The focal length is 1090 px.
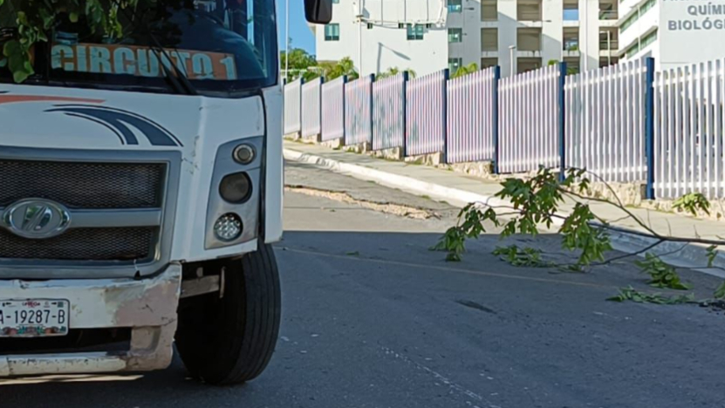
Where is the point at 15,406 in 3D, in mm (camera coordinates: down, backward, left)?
(1066, -5794, 1823)

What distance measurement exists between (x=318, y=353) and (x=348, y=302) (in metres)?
1.78

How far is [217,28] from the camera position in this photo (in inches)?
224

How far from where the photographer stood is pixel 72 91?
5070mm

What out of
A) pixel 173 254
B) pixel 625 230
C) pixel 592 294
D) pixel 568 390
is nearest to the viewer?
pixel 173 254

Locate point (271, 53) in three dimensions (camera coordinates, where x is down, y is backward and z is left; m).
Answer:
(-0.82, -5.91, 0.49)

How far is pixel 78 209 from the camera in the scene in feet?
16.3

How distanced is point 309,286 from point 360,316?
140 cm

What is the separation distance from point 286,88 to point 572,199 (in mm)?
21995

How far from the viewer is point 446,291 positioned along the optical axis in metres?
9.42

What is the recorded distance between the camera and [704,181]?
1461cm

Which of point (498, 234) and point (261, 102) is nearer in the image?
point (261, 102)

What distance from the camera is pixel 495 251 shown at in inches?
475

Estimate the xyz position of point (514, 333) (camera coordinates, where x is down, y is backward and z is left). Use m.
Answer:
(0.92, -7.72, -1.08)

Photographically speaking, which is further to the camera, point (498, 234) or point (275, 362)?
point (498, 234)

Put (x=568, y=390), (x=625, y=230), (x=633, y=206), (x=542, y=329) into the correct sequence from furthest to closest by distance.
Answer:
1. (x=633, y=206)
2. (x=625, y=230)
3. (x=542, y=329)
4. (x=568, y=390)

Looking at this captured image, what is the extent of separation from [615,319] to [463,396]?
111 inches

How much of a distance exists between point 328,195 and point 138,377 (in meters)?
12.0

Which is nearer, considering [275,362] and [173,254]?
[173,254]

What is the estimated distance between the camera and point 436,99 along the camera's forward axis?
23.9m

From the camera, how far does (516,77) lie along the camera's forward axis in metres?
20.6

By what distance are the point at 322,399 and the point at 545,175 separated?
593cm

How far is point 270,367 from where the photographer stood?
21.7 ft
